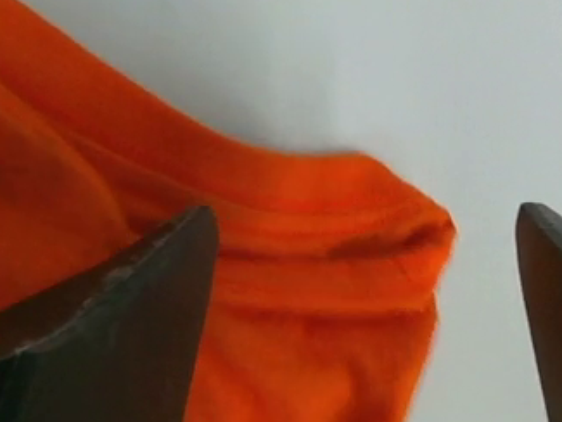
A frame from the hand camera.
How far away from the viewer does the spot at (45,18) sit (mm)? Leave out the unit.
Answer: 136
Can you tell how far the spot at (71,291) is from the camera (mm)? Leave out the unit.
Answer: 101
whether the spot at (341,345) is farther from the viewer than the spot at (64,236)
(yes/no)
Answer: Yes
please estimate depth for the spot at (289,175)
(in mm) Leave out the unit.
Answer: 179
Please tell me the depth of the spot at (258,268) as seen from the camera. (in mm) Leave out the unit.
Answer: 173
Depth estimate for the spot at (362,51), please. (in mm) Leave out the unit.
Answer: 196
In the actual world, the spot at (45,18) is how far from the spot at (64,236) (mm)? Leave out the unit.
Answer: 43
